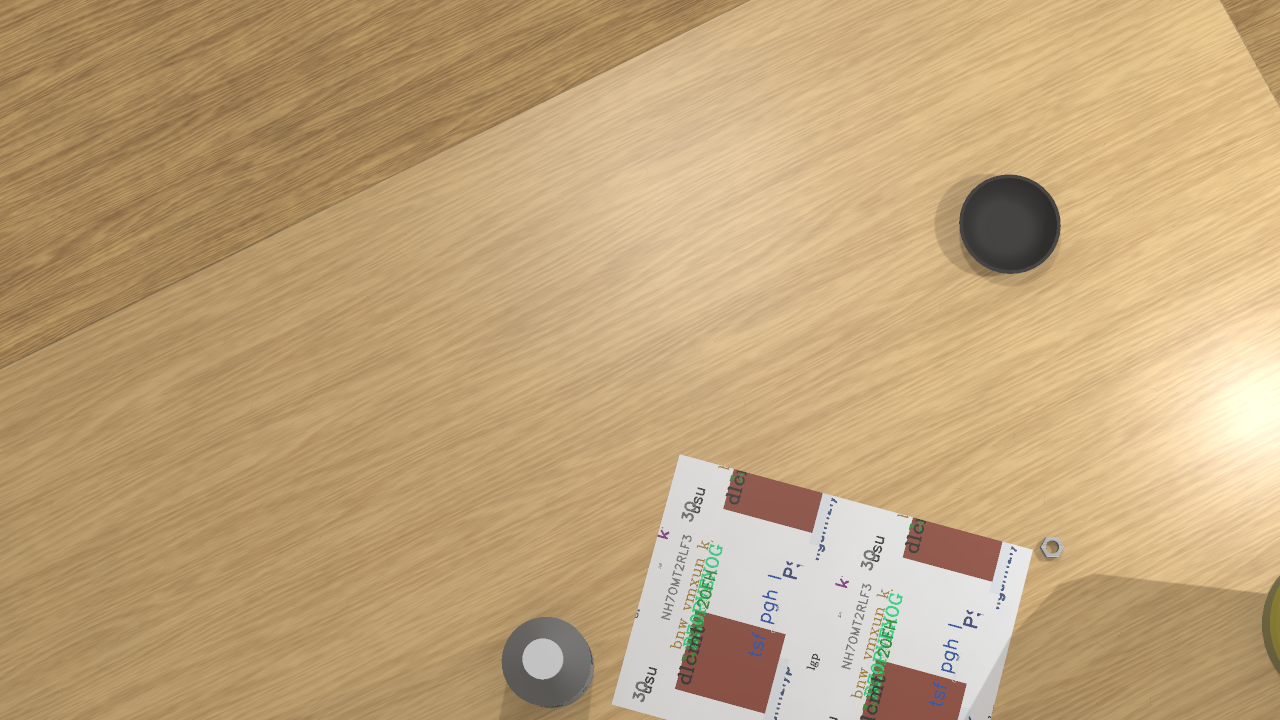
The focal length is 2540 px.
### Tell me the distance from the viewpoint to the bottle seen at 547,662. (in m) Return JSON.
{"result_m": 1.87}

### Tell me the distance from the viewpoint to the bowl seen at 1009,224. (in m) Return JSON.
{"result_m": 2.10}

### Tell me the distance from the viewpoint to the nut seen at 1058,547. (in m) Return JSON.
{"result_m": 2.05}

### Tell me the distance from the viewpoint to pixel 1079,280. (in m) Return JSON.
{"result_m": 2.09}

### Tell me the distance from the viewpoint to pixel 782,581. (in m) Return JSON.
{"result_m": 2.06}

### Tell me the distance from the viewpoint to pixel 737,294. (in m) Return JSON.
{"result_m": 2.09}

